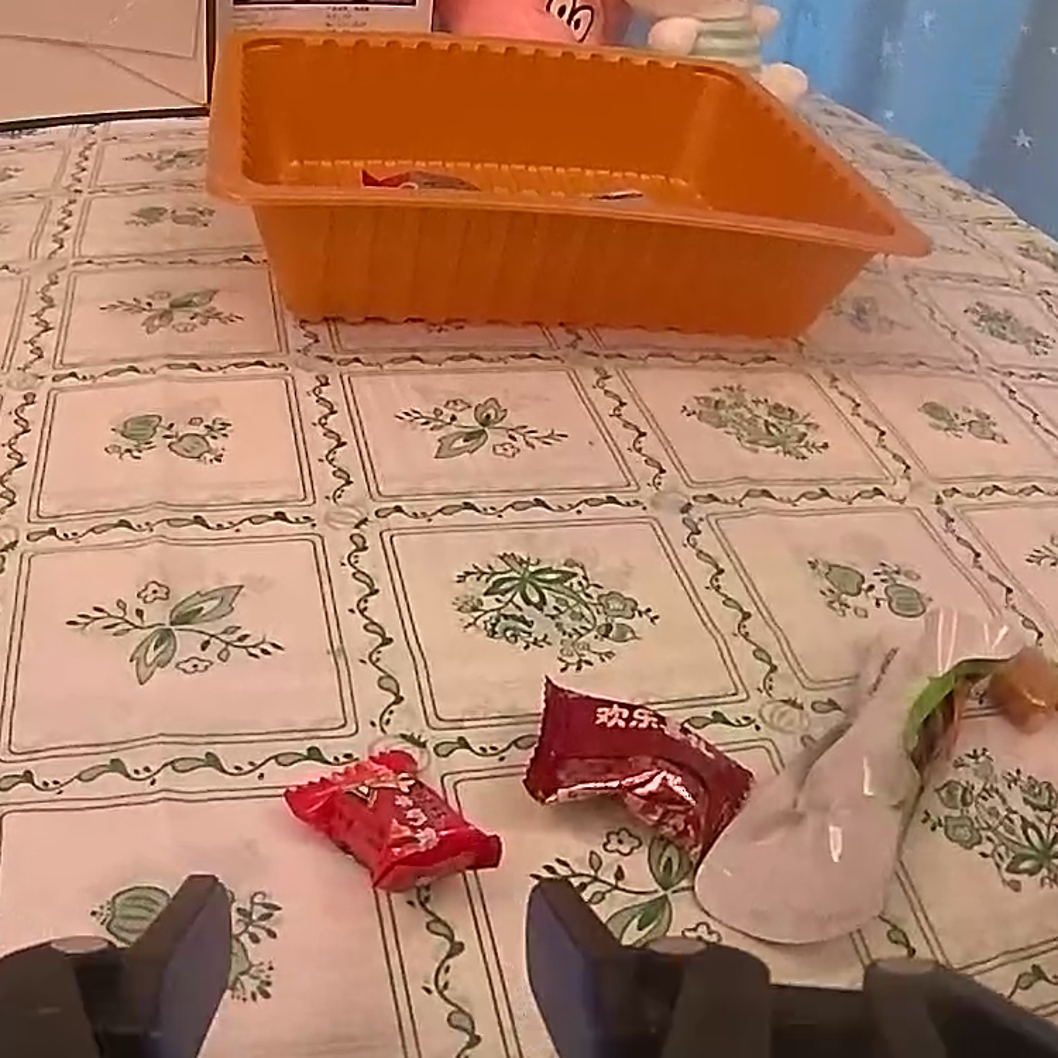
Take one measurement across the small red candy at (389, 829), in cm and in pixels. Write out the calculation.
Actual size ≈ 2.3 cm
Edges: (357, 863), (432, 787)
Size in pixels = √((432 − 357)² + (863 − 787)²) = 107 px
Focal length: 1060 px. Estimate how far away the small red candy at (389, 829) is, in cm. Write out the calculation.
Depth = focal length × actual size / size in pixels = 1060 × 2.3 / 107 = 22.8 cm
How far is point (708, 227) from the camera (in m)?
0.347
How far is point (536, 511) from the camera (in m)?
0.314
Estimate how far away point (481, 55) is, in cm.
46.7
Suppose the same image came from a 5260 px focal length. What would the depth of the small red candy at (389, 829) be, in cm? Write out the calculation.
Depth = focal length × actual size / size in pixels = 5260 × 2.3 / 107 = 113.1 cm
